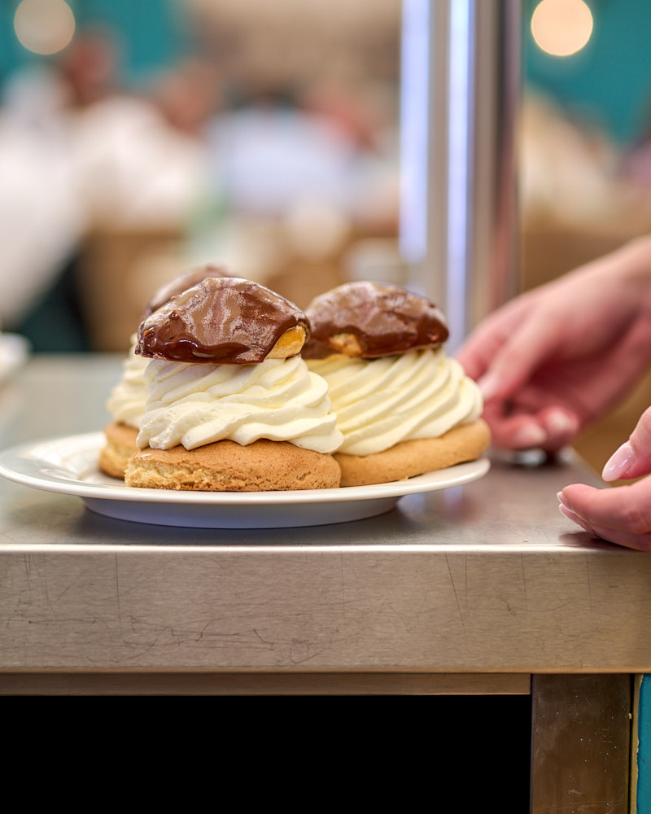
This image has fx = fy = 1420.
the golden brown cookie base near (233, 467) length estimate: 8.9 cm
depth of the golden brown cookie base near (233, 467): 59.1 cm
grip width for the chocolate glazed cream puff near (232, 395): 9.1 cm
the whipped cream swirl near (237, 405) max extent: 7.9 cm
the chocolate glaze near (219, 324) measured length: 7.0 cm
